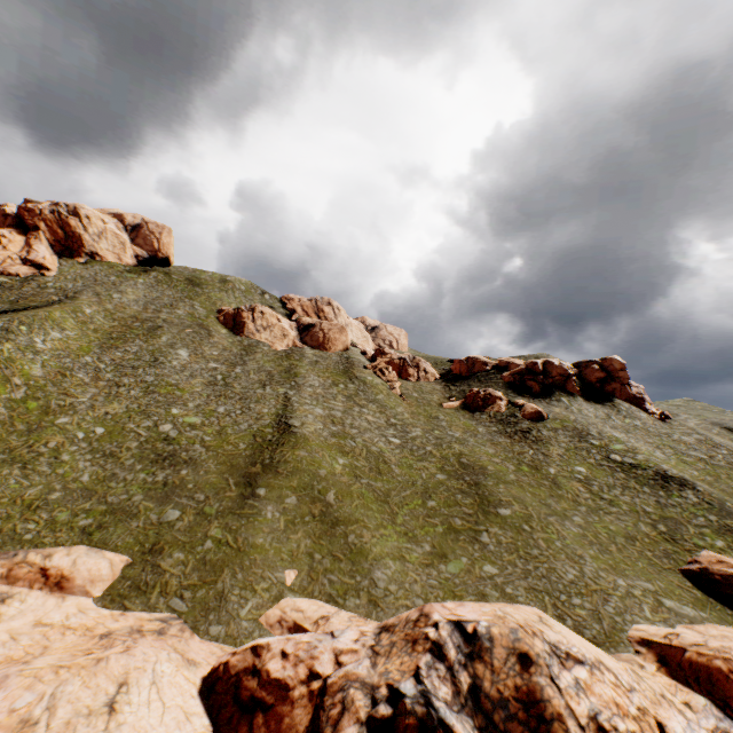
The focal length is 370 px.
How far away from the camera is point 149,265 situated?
7975 centimetres

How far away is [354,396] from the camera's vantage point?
51469 mm

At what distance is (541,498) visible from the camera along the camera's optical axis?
34688 mm

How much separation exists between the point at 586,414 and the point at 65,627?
194ft

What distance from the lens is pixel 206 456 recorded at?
113 ft

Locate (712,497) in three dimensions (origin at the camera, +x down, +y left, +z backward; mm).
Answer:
(12904, -34090, -36062)

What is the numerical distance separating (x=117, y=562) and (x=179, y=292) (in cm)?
6140

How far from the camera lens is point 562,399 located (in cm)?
5509

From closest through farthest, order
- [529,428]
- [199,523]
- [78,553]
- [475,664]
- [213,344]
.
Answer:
[475,664] → [78,553] → [199,523] → [529,428] → [213,344]

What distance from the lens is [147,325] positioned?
57.3 meters

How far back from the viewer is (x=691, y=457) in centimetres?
4509

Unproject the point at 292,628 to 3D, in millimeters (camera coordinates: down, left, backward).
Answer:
(14359, 4053, -20109)

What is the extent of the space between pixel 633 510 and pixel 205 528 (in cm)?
3777

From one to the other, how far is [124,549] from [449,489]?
26250 mm

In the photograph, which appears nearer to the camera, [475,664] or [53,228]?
[475,664]

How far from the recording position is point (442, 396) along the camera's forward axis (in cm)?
6053

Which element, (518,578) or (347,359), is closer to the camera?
(518,578)

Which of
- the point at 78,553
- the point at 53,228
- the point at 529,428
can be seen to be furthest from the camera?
the point at 53,228

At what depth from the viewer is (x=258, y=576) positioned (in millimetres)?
23047

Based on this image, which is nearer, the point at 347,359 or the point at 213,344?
the point at 213,344

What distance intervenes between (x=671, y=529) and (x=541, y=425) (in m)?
17.8

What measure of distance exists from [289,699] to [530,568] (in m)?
19.0

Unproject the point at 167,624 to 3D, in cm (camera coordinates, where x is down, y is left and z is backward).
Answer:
(1357, 1044, -1925)
